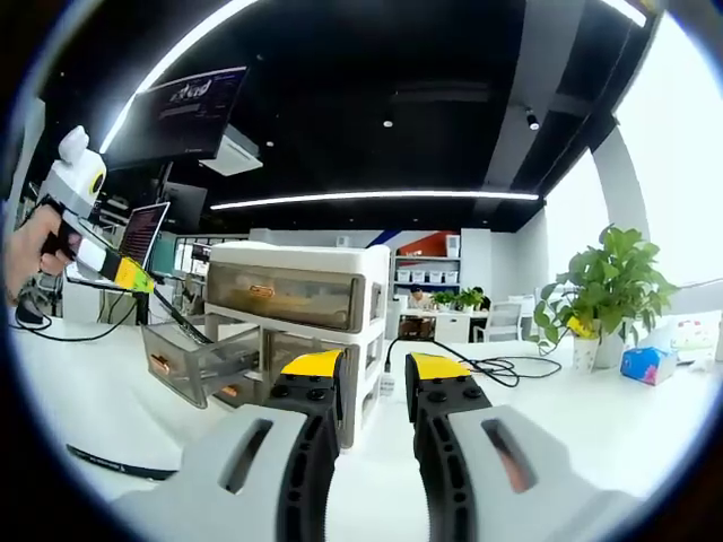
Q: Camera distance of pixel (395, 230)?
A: 5.60 metres
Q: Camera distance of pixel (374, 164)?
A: 3.48 metres
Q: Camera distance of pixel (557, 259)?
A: 2.87 metres
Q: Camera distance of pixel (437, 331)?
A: 2.75 metres
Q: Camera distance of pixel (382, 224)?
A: 5.60 metres
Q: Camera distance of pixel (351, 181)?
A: 4.01 metres
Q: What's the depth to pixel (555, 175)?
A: 2.66 metres
